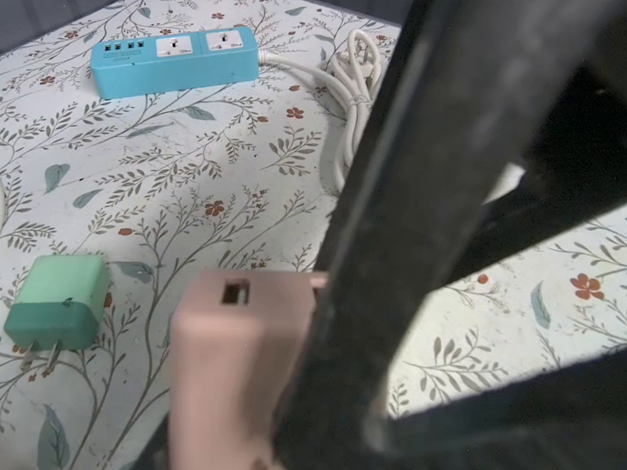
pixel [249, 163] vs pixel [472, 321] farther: pixel [249, 163]
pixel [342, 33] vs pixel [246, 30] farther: pixel [342, 33]
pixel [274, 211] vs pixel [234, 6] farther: pixel [234, 6]
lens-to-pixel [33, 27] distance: 44.3 centimeters
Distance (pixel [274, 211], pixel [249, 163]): 5.3 centimeters
